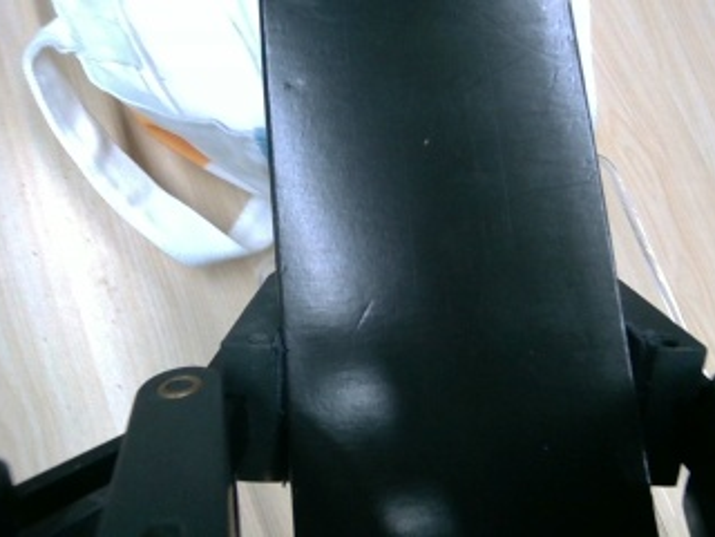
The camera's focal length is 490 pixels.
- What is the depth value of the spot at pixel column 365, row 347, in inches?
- Close to 3 in.
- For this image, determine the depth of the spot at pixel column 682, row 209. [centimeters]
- 29 cm or so.
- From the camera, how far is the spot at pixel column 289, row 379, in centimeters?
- The camera is 7 cm from the spot at pixel column 289, row 379.
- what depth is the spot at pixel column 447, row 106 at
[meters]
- It's 0.08 m away.
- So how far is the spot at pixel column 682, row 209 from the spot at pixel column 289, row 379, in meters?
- Approximately 0.31 m.
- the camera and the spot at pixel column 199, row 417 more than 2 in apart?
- Yes
